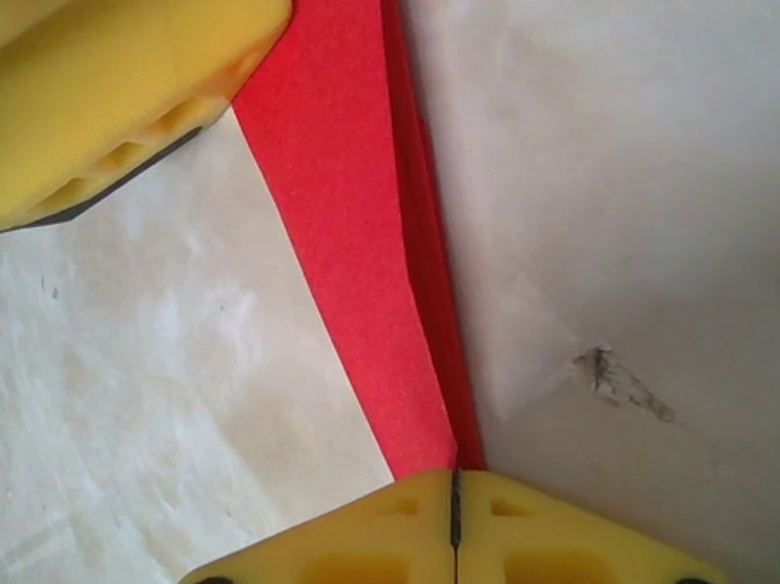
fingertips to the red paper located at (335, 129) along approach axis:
3cm
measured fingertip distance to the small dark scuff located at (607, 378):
3cm
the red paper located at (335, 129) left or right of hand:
left
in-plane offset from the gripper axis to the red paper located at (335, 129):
2cm to the left, 4cm up
